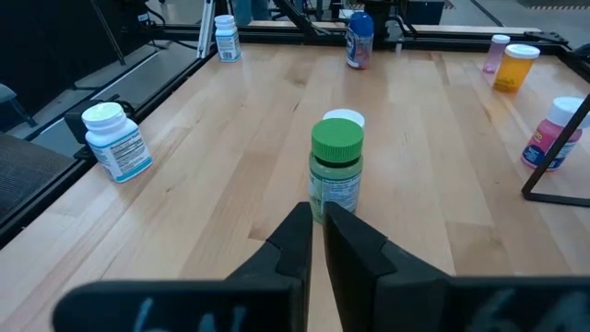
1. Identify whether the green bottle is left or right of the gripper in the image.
right
